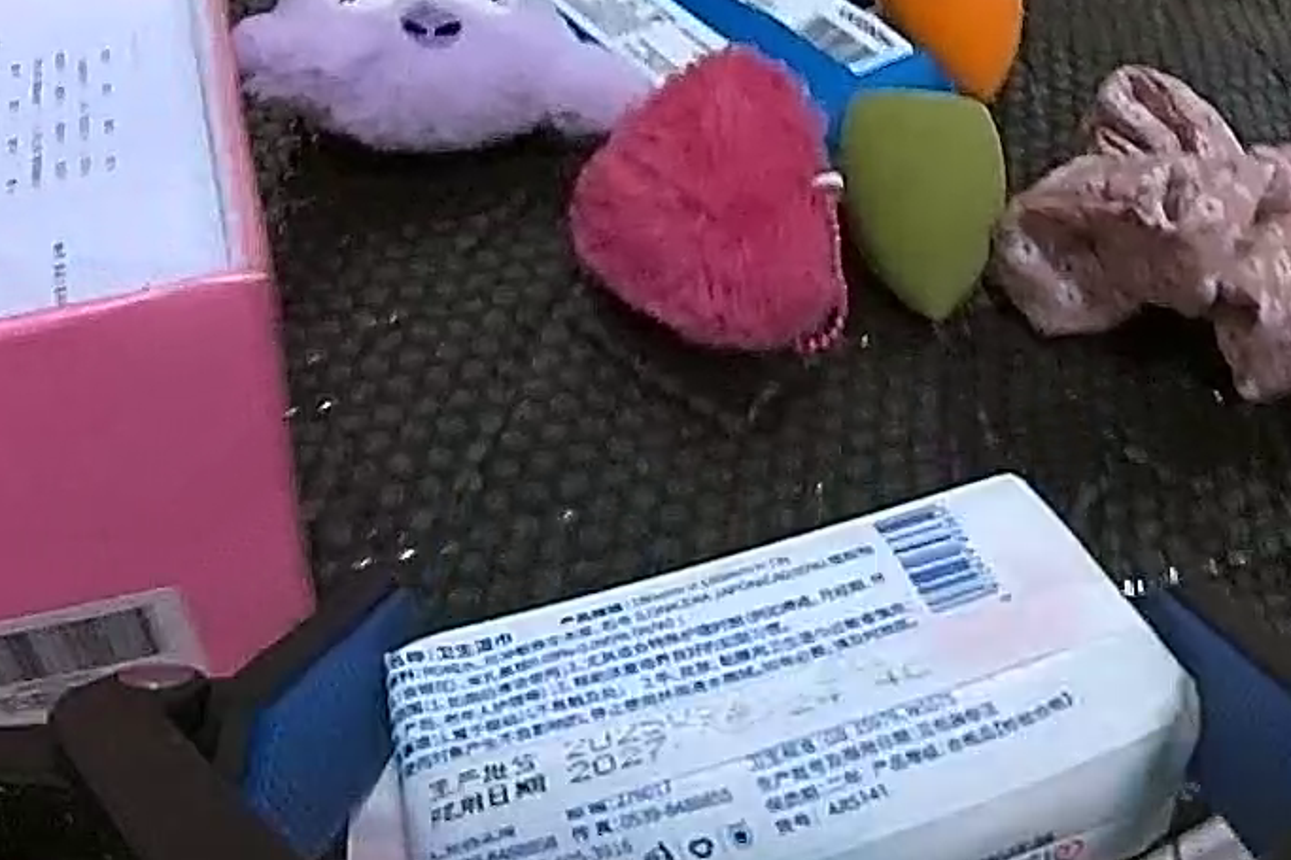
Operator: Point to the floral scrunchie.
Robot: <1229, 240>
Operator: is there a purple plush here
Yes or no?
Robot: Yes
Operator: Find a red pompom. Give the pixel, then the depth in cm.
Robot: <719, 203>, 29.5 centimetres
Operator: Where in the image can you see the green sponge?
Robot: <927, 203>
